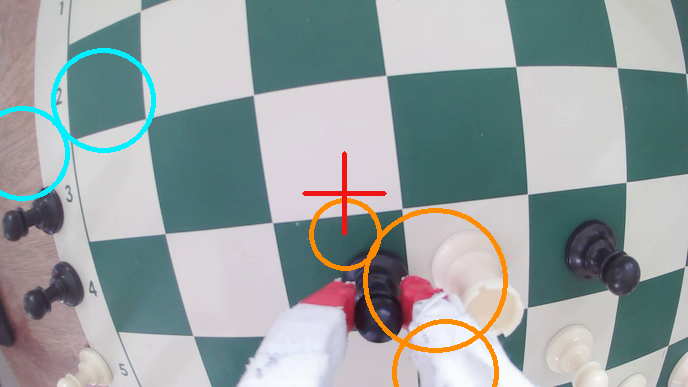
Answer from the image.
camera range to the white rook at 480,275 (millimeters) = 103
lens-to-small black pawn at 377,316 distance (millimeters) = 99
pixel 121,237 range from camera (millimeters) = 131
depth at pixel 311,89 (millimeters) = 118
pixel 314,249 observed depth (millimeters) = 128
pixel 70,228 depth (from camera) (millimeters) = 131
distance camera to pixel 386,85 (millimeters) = 117
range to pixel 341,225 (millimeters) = 126
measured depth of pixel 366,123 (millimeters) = 119
